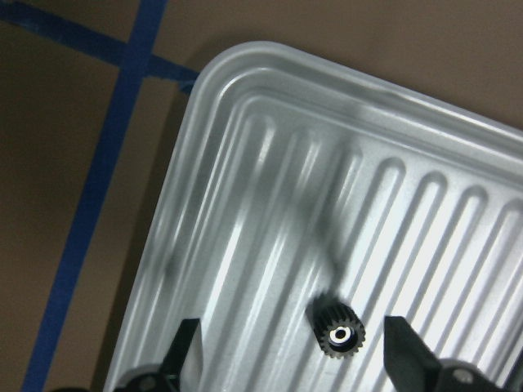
Prompt: Would the gripper have to move left or right to meet the small black bearing gear at pixel (x=338, y=328)?
Response: right

Prompt: Given the gripper's current pointing direction, how far ahead of the fingertips is the small black bearing gear at pixel (x=338, y=328)? Give it in cm. Number only.
Response: 1.0

